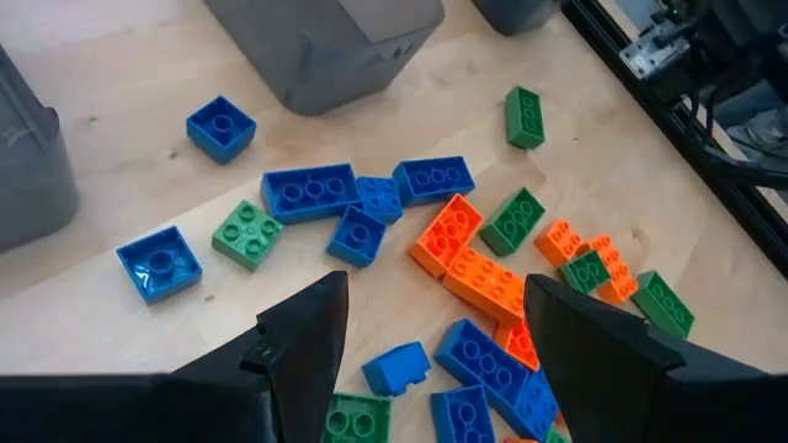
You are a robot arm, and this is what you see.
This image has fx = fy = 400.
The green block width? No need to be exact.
3 centimetres
